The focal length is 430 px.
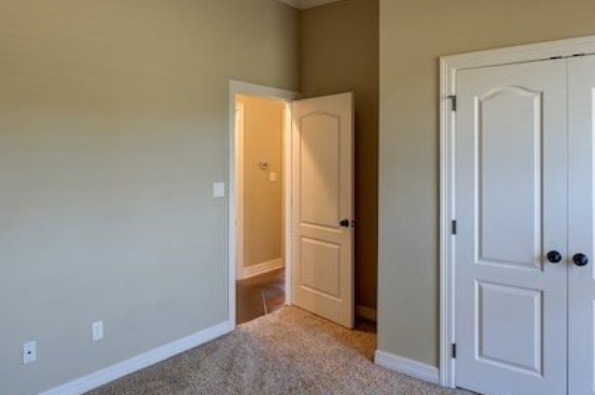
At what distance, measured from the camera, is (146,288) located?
3.12 meters

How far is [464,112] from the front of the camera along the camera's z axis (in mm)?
2682

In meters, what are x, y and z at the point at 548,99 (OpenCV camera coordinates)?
(1.41, -0.56, 2.42)

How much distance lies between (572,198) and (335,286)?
82.1 inches

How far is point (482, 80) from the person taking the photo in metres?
2.60

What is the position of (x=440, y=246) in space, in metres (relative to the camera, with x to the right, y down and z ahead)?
(0.92, 0.31, 2.86)

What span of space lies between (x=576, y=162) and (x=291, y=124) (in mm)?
2465

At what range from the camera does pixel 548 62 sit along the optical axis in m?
2.40

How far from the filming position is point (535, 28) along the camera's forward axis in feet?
8.01

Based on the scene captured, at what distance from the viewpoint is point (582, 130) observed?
7.71 feet

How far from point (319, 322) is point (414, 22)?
264 centimetres

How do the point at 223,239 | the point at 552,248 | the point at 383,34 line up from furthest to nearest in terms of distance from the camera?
the point at 223,239, the point at 383,34, the point at 552,248

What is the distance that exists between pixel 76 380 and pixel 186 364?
714 millimetres

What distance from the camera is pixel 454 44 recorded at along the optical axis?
2.70 meters

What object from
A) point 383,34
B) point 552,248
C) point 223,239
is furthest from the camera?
point 223,239

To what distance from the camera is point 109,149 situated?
2.80 m

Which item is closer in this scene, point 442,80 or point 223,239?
point 442,80

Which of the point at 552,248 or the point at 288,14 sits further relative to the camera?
the point at 288,14

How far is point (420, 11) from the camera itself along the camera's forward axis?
111 inches

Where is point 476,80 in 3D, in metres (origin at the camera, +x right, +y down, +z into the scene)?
(1.10, -0.73, 2.62)

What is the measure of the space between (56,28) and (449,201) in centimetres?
263

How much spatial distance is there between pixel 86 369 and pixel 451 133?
2.73m
